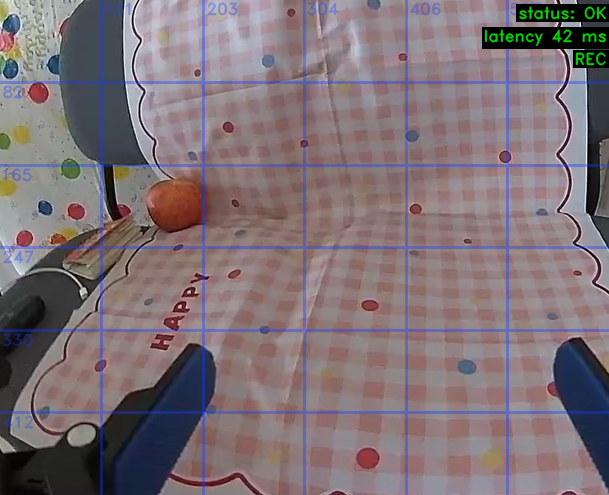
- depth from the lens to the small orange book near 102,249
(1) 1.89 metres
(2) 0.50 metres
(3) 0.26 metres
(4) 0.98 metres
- 2
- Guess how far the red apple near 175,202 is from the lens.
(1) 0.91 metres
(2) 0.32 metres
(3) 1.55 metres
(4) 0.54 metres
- 4
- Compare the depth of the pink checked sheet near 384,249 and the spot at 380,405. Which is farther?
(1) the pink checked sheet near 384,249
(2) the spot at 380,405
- 1
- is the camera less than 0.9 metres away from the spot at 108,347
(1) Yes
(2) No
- 1
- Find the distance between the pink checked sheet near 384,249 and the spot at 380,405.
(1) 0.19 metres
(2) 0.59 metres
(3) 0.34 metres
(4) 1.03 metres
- 1
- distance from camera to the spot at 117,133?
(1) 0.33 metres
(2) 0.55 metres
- 2
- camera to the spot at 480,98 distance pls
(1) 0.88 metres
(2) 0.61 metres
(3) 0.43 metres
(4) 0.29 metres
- 3
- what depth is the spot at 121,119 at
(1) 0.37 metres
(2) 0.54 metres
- 2
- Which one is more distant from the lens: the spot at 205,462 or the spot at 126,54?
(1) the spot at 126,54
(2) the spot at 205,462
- 1
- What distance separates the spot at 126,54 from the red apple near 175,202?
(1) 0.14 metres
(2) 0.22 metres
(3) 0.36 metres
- 2
